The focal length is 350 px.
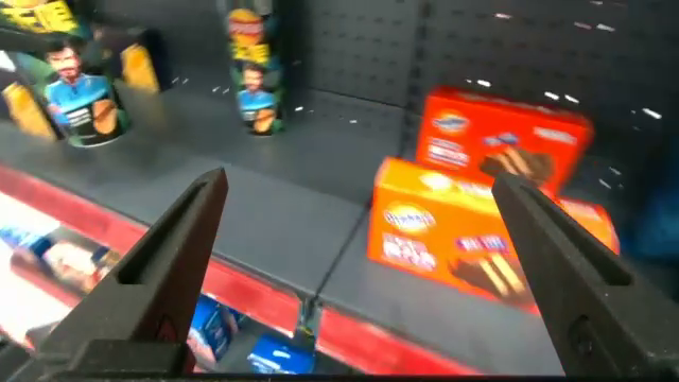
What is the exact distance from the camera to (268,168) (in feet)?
1.523

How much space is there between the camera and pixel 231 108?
1.922 ft

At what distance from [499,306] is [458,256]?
0.220ft

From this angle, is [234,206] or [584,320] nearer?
[584,320]

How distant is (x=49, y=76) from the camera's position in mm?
357

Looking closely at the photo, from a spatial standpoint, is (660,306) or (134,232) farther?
(134,232)

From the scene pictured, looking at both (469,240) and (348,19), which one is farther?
(348,19)

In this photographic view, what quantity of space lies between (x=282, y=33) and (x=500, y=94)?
308mm

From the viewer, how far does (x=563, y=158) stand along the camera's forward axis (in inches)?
16.02

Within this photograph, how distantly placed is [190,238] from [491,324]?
0.299 meters

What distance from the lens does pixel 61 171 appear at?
1.476ft

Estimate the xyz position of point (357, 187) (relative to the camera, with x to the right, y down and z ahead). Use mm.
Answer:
(23, -4, 439)

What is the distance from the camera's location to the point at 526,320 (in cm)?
31.2

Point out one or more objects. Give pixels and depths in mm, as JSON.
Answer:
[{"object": "red strip", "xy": [265, 302], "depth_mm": 340}]

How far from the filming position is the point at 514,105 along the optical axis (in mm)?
409

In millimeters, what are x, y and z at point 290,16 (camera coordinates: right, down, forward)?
(-67, -241, 479)

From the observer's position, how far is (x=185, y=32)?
57.4 centimetres

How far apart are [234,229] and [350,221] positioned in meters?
0.128
